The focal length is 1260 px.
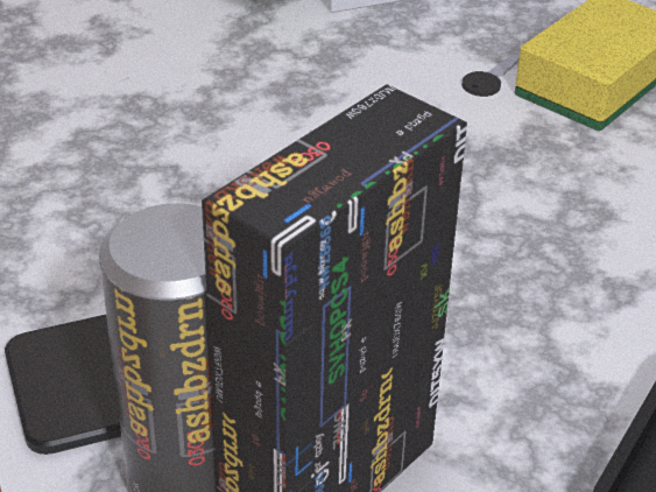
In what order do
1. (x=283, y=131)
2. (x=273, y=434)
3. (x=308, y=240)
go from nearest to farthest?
(x=308, y=240) → (x=273, y=434) → (x=283, y=131)

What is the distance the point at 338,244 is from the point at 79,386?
0.204 meters

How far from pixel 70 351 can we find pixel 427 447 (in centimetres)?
17.3

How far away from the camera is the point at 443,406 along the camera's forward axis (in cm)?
58.0

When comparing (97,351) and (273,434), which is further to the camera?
(97,351)

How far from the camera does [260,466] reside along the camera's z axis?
18.64 inches

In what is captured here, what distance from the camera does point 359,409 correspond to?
0.487m

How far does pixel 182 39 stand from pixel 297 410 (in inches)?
17.12

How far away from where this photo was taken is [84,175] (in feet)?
2.330

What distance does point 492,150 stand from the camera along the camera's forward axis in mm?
736

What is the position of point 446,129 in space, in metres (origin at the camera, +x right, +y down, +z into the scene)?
(0.042, -0.041, 0.445)

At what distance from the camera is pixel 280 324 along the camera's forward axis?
0.417m

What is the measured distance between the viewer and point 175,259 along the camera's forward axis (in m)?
0.449

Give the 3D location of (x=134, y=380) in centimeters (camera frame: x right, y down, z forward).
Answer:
(-7.3, 5.1, 47.2)

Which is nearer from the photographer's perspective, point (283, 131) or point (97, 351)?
point (97, 351)

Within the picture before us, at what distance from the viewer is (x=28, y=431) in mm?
552

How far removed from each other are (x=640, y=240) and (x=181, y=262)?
1.036 feet

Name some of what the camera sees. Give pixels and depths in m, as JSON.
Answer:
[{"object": "box", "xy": [332, 307], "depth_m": 0.434}, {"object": "sponge", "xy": [599, 60], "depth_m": 0.748}, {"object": "key", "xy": [487, 79], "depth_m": 0.789}, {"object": "can", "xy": [162, 357], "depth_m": 0.458}]
